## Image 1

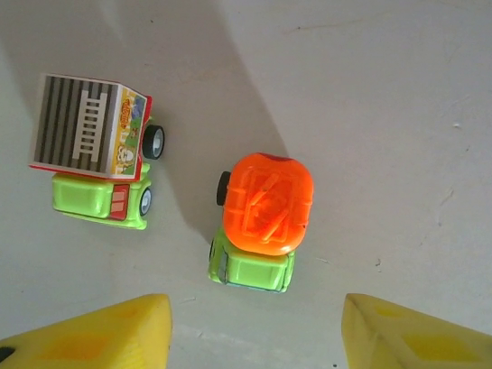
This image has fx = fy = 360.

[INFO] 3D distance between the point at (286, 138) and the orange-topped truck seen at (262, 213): 4.5 centimeters
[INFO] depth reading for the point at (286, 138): 13.5 centimeters
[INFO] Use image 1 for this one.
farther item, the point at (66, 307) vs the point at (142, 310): the point at (66, 307)
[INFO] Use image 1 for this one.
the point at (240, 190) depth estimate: 10.1 centimeters
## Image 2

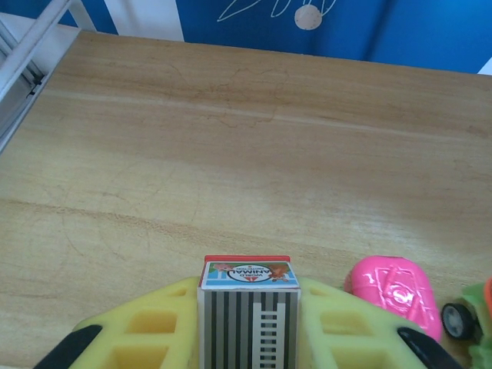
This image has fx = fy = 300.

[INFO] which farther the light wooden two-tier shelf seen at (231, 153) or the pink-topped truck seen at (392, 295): the light wooden two-tier shelf
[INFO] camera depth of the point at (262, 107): 17.1 centimeters
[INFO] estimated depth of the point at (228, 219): 14.0 centimeters
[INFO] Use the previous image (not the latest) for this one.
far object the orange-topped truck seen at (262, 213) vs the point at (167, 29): the point at (167, 29)
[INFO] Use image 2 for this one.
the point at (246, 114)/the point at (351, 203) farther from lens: the point at (246, 114)
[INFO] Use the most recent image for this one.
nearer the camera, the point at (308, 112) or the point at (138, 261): the point at (138, 261)
